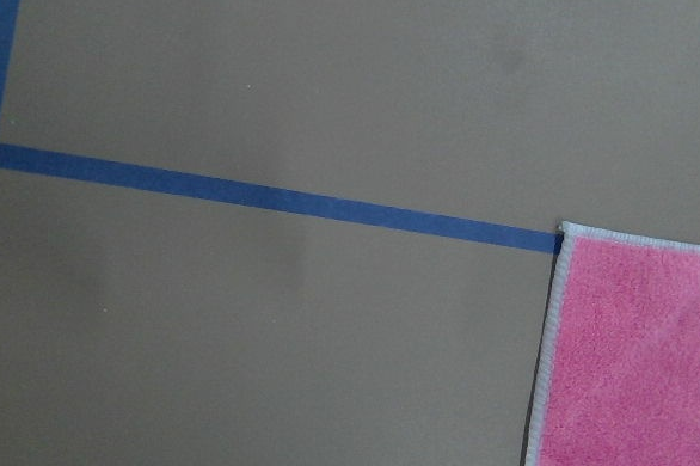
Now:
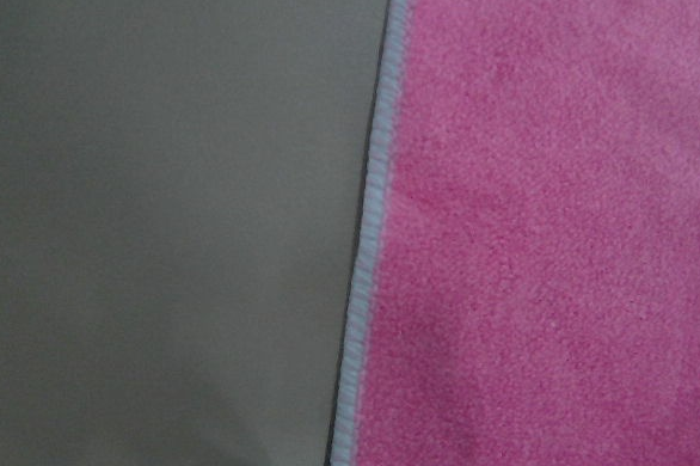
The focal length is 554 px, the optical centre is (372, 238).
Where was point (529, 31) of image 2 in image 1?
[623, 352]
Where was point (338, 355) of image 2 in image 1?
out of view
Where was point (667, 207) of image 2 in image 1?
out of view
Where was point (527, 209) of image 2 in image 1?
[618, 460]
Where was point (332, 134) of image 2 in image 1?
[508, 426]
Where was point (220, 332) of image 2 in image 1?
out of view
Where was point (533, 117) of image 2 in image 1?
[623, 404]
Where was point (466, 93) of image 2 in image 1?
[584, 395]
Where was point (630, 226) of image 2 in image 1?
[680, 463]
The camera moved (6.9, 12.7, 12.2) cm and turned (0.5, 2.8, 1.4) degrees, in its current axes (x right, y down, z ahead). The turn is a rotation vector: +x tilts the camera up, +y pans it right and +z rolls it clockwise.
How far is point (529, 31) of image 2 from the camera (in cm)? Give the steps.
Same point in image 1: (623, 352)
Lens distortion: small
Without the rotation = (623, 352) rotated by (-0.5, -2.8, -1.4) degrees = (594, 349)
Disparity in y = 349 - 31 = 318 px
Pixels from centre = 349 - 238 = 111 px
Depth = (focal length · move down - pixels from centre · move ahead) / disparity = (554 · 12.7 - 111 · 12.2) / 318 = (7035.8 - 1354.2) / 318 = 5681.6 / 318 = 17.9 cm
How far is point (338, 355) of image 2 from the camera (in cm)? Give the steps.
Same point in image 1: out of view, so can't triangulate
Depth ≈ 16.4 cm
